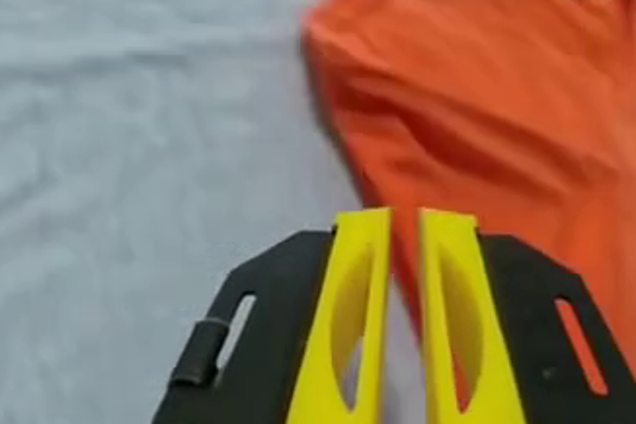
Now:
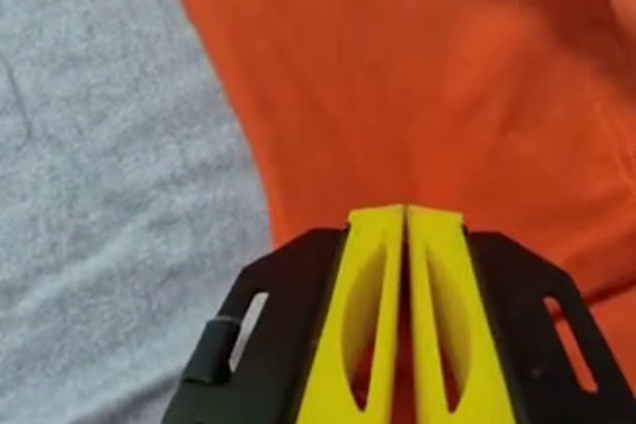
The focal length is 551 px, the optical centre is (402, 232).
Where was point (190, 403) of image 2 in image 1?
on the gripper
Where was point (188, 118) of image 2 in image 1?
out of view
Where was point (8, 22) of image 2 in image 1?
[180, 296]
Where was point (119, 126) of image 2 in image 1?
out of view
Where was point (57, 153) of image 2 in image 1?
out of view
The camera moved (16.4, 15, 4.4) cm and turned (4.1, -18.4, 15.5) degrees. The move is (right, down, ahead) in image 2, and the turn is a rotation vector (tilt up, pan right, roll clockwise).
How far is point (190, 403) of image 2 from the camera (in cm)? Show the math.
Same point in image 1: it moves with the camera, so can't triangulate
Estimated depth ≈ 7.8 cm
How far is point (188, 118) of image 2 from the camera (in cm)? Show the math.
Same point in image 1: out of view, so can't triangulate
Estimated depth ≈ 19.5 cm
